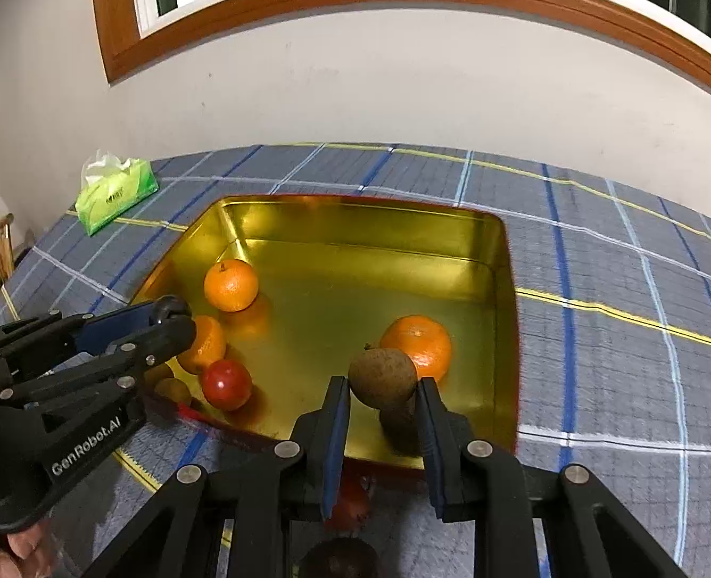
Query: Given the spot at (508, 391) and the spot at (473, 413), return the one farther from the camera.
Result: spot at (473, 413)
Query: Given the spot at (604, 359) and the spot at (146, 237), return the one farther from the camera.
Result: spot at (146, 237)
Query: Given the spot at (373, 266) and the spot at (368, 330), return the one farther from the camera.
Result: spot at (373, 266)
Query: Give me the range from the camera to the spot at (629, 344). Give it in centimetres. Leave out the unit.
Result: 18.0
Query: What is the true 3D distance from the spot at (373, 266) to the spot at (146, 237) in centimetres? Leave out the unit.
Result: 28.5
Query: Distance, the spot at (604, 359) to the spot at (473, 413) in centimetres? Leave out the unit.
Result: 10.9
